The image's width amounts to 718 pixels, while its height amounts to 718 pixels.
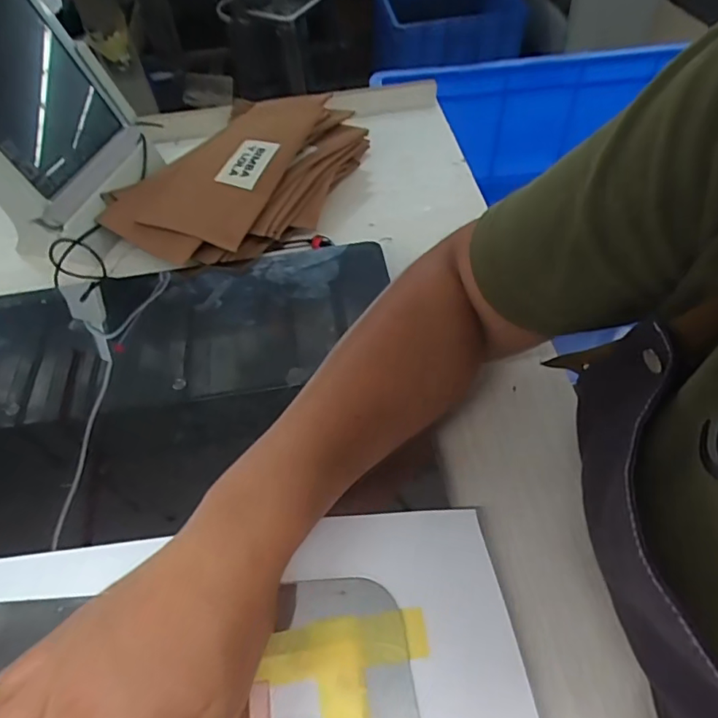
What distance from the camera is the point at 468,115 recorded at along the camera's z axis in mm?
855

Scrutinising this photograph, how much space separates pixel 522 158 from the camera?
3.122 feet

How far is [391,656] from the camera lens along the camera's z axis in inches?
10.74

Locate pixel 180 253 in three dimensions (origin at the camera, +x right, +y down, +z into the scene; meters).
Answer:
(-0.158, -0.093, 0.465)

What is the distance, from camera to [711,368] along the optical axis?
0.200 m

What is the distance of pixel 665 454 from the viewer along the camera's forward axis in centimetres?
21.1

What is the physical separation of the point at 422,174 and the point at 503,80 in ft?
1.222

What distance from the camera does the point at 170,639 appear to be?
21.9 centimetres

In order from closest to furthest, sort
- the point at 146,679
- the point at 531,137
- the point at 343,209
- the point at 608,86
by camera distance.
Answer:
the point at 146,679 < the point at 343,209 < the point at 608,86 < the point at 531,137

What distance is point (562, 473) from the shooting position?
0.340 m

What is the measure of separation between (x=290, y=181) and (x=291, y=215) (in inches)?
1.55

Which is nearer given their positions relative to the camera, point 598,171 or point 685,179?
point 685,179

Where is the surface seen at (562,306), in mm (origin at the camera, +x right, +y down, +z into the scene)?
(112, -29, 288)

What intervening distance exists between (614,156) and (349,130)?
372 millimetres

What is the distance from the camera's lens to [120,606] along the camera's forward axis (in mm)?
231

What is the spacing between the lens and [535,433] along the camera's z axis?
35.8cm

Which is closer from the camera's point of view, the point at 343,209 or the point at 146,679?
the point at 146,679

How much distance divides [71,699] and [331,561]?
0.454ft

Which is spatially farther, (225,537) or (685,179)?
(225,537)

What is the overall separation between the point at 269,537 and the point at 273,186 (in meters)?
0.339

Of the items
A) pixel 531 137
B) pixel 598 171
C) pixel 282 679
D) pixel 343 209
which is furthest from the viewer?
pixel 531 137

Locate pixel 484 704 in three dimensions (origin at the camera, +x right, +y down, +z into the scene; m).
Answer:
(0.062, 0.171, 0.259)

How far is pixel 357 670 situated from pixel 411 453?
0.133 m
